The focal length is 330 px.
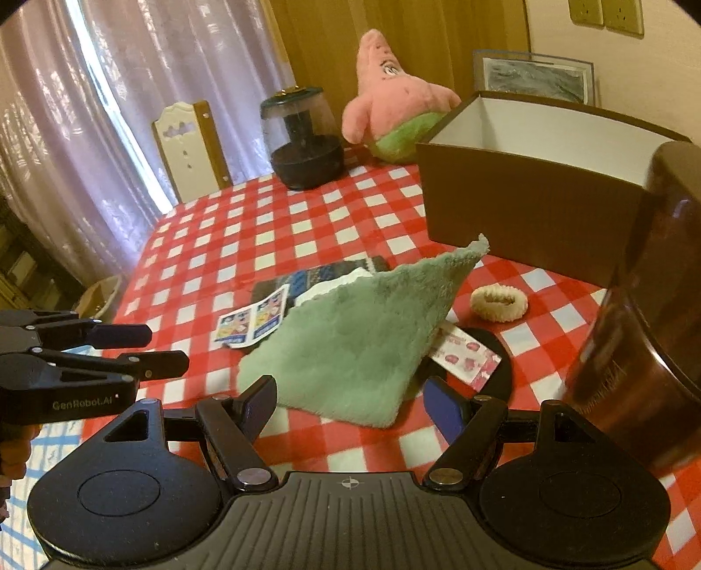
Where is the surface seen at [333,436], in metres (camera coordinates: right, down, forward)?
(-0.016, 0.104, 0.232)

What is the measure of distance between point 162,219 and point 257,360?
0.502 metres

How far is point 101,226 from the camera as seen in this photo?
4.249ft

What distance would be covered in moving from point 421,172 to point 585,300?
201 millimetres

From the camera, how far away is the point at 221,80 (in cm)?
104.8

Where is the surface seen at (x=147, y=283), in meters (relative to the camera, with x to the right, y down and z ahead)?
(-0.321, -0.025, 0.436)

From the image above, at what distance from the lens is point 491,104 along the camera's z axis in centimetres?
39.7

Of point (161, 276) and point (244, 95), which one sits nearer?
point (161, 276)

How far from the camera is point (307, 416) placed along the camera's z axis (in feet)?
0.814

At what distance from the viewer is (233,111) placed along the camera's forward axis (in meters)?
1.157

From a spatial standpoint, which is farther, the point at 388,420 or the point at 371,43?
the point at 371,43

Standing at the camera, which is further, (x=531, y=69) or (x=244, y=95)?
(x=244, y=95)

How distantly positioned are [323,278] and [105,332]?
20.9cm

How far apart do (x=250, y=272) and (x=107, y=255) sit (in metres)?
1.611

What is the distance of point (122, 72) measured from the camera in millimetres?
855

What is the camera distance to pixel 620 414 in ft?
0.352

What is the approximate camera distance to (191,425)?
88mm
